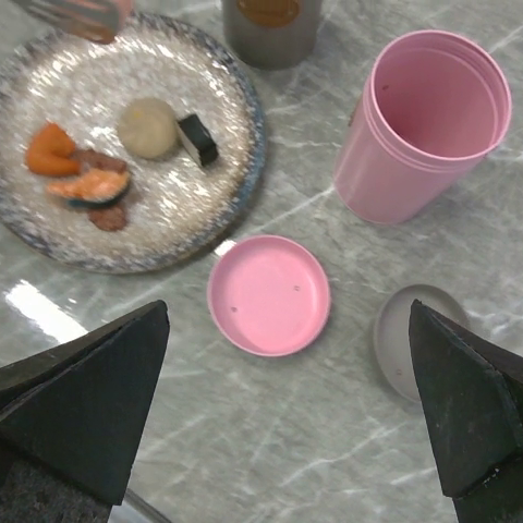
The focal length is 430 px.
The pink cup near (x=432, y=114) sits 0.403 metres from the camera.
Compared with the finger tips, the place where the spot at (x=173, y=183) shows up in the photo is higher.
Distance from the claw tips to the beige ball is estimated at 0.310 metres.
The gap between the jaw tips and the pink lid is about 0.263 metres.
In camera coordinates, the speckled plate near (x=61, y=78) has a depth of 0.432 metres.
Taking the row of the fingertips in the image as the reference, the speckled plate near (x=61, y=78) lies above it.
